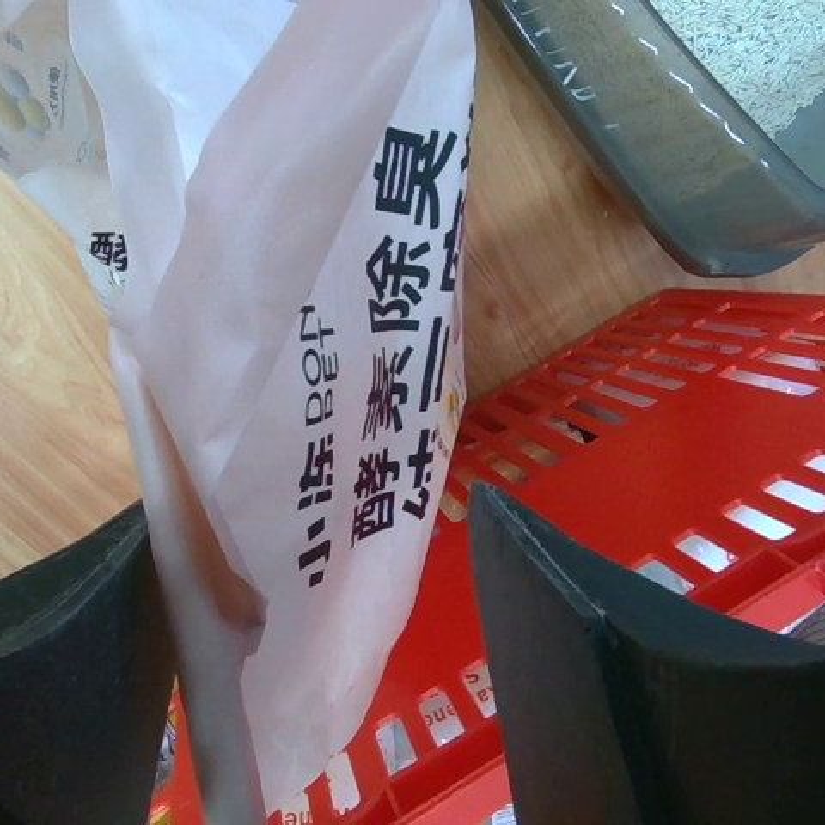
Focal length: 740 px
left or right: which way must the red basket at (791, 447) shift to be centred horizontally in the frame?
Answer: left
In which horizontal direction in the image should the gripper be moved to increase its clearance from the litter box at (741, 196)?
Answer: left
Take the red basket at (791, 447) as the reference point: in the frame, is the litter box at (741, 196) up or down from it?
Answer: up
